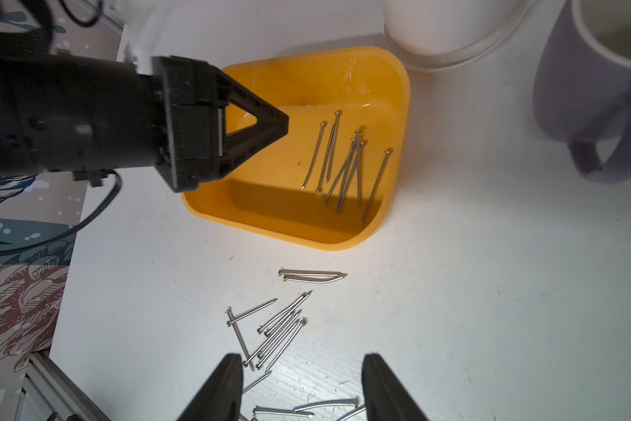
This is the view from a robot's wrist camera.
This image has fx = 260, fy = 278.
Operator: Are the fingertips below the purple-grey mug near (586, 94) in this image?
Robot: Yes.
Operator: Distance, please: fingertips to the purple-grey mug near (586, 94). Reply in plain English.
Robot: roughly 0.195m
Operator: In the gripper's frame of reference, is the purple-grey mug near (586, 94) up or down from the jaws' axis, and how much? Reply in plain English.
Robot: The gripper's vertical error to the purple-grey mug near (586, 94), expressed in its own frame, is 0.083m up.
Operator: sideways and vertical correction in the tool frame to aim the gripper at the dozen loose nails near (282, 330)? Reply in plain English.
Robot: The sideways and vertical offset from the gripper's axis to the dozen loose nails near (282, 330) is 0.022m to the left and 0.143m down.
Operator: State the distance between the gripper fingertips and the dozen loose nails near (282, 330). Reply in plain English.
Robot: The fingertips are 0.202m from the dozen loose nails near (282, 330).
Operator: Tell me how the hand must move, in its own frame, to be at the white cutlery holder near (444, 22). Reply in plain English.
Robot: It's 0.110m to the right, 0.127m up and 0.179m forward.
